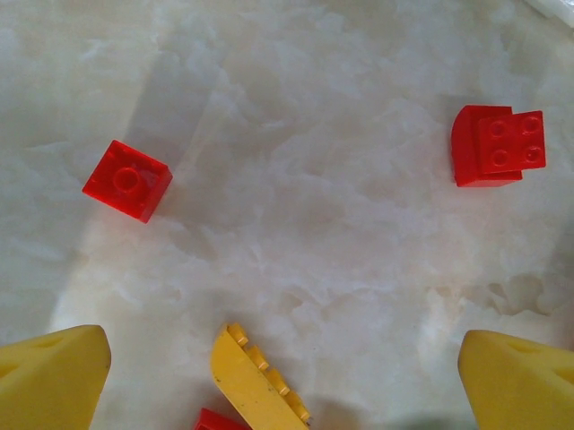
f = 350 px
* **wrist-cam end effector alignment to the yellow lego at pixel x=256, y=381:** left 0.01 m and down 0.07 m
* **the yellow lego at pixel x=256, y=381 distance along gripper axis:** 0.05 m
